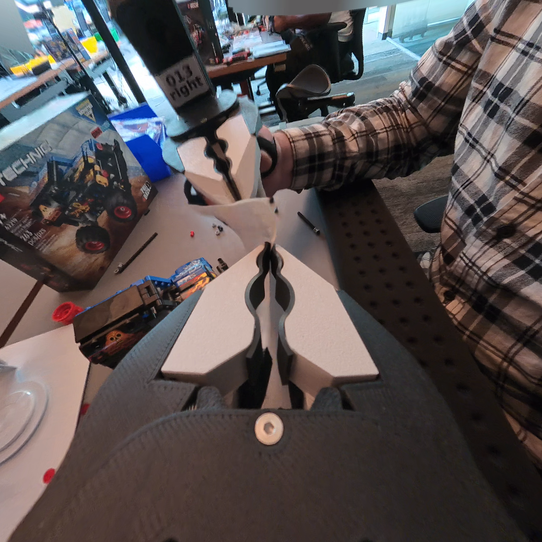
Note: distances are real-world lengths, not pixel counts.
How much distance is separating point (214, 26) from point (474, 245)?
168.3 centimetres

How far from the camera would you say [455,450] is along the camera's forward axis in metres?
0.049

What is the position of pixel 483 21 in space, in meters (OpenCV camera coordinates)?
(0.218, -0.257, 0.234)

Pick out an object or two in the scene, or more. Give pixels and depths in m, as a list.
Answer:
- part-built truck [137,308]: 0.226 m
- small white sheet [252,223]: 0.129 m
- table [176,234]: 0.417 m
- black axle [136,252]: 0.400 m

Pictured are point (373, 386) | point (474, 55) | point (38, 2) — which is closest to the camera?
point (373, 386)

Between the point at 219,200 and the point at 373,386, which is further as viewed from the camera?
the point at 219,200

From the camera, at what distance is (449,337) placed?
219mm

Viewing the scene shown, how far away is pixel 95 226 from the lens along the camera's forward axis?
377 mm

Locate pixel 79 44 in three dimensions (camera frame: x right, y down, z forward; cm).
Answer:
(-182.2, -215.8, 216.3)

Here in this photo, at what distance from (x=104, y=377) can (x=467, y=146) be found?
50.0 cm

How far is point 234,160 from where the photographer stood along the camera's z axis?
153 mm

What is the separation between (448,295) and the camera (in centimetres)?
26.4

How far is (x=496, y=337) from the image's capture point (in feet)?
0.738

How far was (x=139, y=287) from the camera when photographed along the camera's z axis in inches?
9.63

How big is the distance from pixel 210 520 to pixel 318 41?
204.5 cm

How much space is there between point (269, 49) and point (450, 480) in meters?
1.757

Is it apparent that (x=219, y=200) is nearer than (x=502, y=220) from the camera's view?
Yes

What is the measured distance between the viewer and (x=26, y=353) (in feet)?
1.052
